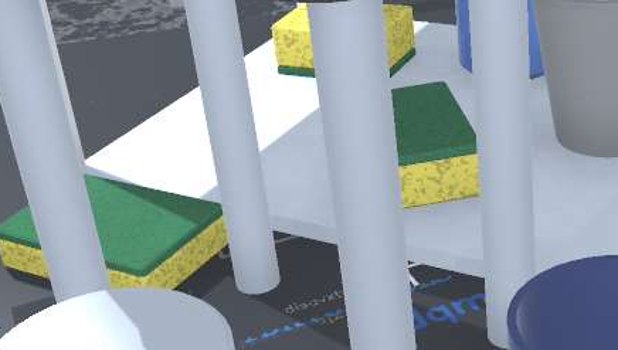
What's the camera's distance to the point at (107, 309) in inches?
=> About 15 in
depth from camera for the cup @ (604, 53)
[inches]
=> About 25 in
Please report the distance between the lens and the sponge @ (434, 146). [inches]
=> About 25 in
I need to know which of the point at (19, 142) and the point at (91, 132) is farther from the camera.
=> The point at (91, 132)
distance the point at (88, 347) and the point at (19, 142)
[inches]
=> About 4 in
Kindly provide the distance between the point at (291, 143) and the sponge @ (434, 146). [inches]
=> About 5 in
